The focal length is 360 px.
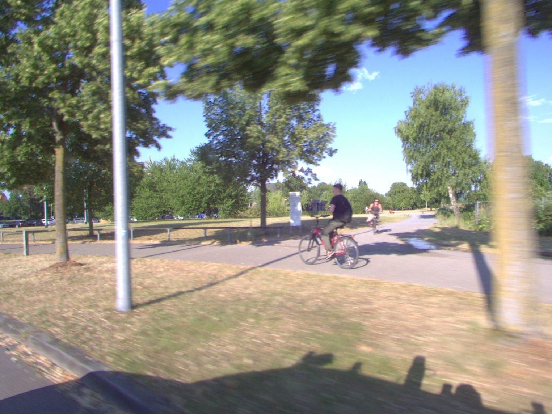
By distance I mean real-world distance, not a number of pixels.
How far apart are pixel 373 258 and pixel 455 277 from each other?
108 inches

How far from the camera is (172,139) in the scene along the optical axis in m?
9.61

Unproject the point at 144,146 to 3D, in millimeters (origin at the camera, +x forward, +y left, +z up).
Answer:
(9185, 3314, 1485)

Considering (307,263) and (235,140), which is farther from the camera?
(235,140)

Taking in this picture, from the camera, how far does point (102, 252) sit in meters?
13.9

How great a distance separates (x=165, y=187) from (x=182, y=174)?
2594 mm

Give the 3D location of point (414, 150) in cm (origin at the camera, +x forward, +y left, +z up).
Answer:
(3051, -1210, 473)

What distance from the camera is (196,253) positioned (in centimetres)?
1219

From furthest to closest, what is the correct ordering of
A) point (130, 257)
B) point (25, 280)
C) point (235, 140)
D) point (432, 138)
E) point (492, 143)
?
1. point (432, 138)
2. point (235, 140)
3. point (25, 280)
4. point (130, 257)
5. point (492, 143)

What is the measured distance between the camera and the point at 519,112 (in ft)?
10.4

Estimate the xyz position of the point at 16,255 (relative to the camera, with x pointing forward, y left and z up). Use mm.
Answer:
(13627, 9650, -1747)

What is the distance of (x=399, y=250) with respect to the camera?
34.6 feet

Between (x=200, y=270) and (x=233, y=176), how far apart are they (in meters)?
7.84

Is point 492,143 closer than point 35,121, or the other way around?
point 492,143

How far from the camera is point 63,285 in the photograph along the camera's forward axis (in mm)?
7598

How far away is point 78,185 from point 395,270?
17923mm

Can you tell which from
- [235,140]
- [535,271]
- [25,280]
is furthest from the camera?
[235,140]

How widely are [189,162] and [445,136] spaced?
3293 centimetres

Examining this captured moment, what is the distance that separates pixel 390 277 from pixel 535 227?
13.6ft

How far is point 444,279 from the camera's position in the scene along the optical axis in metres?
6.56

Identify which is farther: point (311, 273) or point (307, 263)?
point (307, 263)

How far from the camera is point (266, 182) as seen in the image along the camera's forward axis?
17.1 metres

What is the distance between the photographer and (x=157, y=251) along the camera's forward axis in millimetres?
13194
